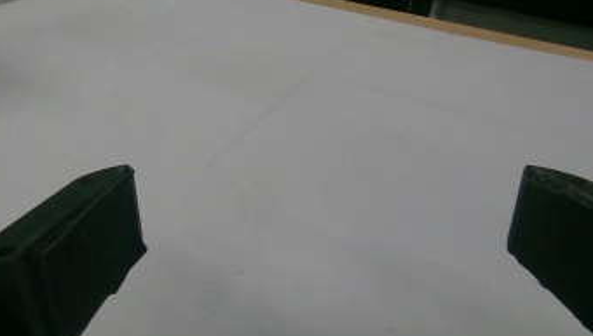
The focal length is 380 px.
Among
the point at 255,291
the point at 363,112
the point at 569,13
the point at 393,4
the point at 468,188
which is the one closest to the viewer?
the point at 255,291

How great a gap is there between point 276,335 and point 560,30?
1.593 meters

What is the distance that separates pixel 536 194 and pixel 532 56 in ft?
1.055

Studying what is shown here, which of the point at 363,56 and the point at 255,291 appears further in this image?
the point at 363,56

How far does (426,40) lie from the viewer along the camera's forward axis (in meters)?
0.355

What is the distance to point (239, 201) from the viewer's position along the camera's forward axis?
184mm

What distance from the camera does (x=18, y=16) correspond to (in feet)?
1.137

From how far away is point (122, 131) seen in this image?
221 millimetres

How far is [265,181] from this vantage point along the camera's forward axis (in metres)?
0.196

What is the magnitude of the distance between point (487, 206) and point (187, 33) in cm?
27.9

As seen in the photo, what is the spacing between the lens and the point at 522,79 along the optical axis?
306 millimetres

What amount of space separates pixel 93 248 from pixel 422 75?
0.282m

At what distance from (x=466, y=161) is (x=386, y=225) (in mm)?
77

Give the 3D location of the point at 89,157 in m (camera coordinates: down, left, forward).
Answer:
(-0.006, 0.112, 0.202)

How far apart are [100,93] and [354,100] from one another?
0.568ft

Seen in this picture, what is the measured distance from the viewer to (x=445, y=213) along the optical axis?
188 mm

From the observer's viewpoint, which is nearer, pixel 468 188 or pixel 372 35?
pixel 468 188

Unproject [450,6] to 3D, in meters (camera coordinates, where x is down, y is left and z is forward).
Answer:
(-0.619, -0.589, 1.444)

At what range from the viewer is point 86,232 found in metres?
0.068

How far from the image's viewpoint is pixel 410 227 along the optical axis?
0.587 ft

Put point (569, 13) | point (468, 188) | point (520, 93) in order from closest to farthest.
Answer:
point (468, 188)
point (520, 93)
point (569, 13)

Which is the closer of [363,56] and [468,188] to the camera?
[468,188]

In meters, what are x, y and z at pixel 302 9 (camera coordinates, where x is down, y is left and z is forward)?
(-0.168, -0.006, 0.401)
